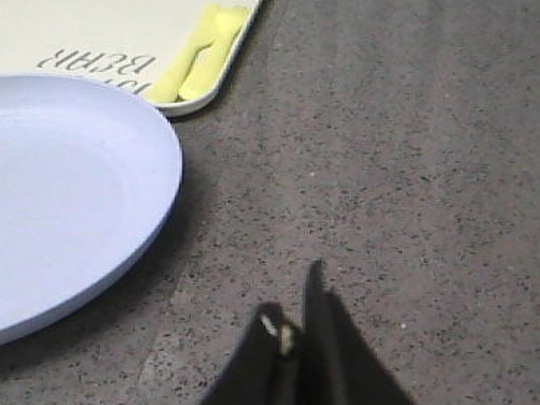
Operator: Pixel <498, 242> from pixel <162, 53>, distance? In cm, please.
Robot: 29.5 cm
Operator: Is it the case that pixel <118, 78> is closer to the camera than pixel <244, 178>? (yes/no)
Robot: no
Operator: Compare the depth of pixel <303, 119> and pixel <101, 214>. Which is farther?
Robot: pixel <303, 119>
